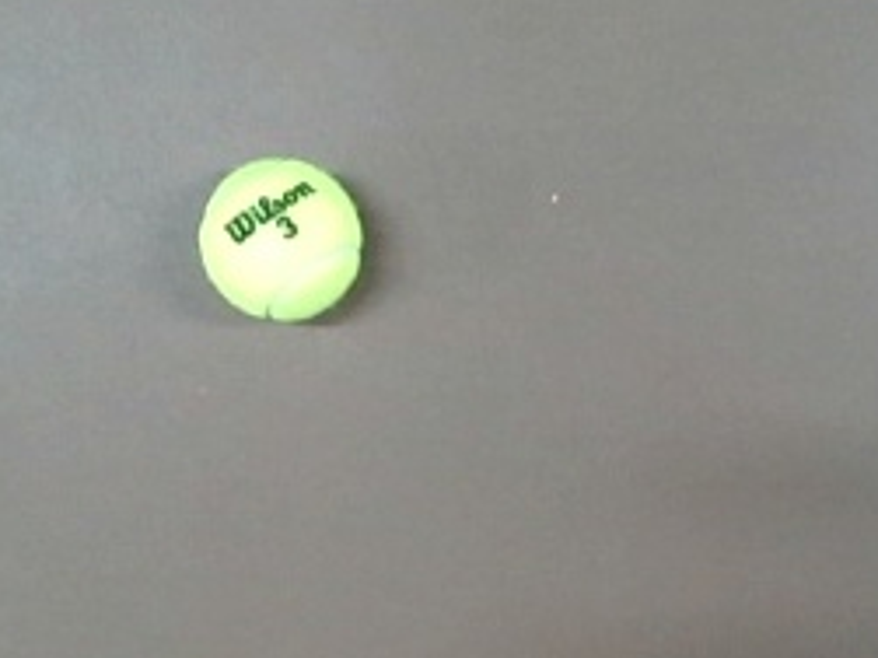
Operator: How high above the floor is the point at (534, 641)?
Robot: Its height is 0 millimeters.
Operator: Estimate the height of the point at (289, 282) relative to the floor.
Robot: It's 56 millimeters up.
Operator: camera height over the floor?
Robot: The camera is at 633 millimeters.
